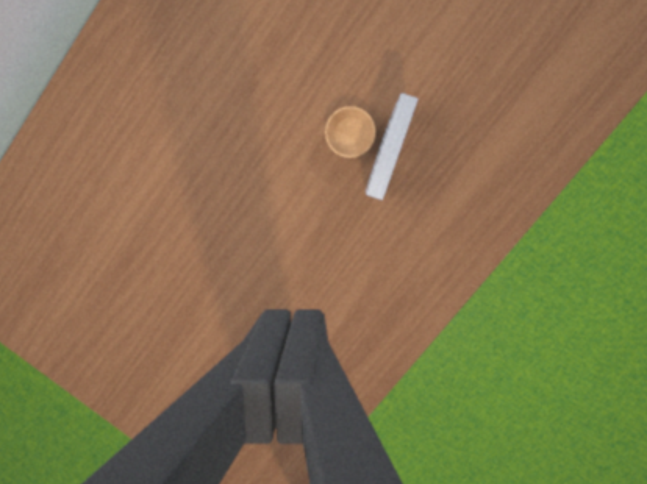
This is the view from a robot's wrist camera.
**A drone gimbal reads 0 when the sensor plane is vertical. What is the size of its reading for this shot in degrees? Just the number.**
79

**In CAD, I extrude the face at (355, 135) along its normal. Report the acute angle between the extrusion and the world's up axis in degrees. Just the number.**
1

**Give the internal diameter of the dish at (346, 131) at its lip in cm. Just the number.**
6

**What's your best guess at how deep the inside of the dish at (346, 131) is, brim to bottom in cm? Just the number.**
3

